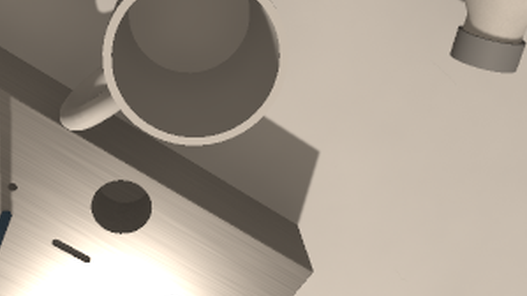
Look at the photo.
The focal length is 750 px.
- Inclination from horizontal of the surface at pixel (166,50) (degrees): 0°
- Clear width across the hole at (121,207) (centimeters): 2.9 centimetres
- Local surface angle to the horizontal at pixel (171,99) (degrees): 87°
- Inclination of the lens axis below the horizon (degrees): 65°
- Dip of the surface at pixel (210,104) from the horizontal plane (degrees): 88°
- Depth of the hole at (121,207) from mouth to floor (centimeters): 3.2 centimetres
